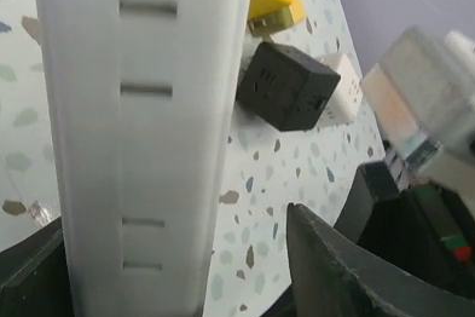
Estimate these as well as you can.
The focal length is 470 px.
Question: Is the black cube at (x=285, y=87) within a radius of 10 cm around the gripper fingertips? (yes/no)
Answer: no

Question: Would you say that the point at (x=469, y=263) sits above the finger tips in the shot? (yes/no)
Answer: no

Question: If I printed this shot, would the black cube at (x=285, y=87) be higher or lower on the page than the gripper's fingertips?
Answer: higher

